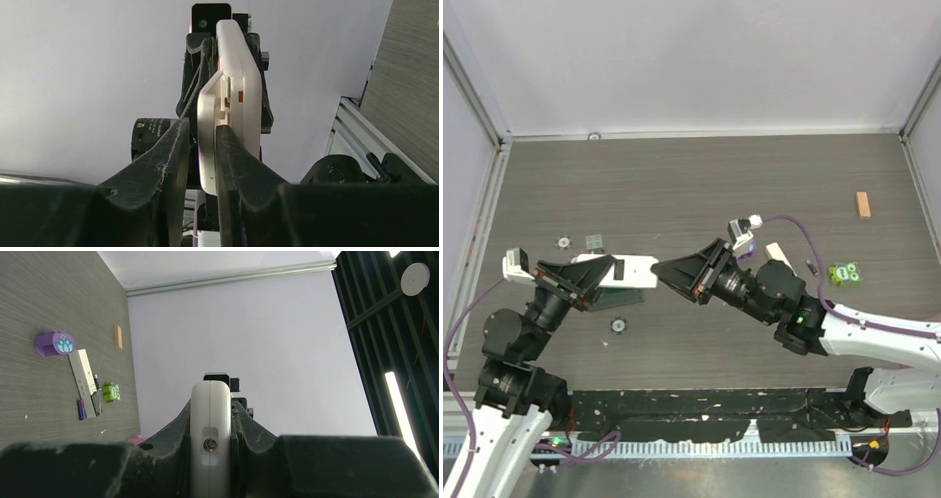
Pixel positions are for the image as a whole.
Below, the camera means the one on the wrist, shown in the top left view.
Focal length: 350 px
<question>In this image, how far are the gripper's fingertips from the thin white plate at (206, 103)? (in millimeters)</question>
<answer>15</answer>
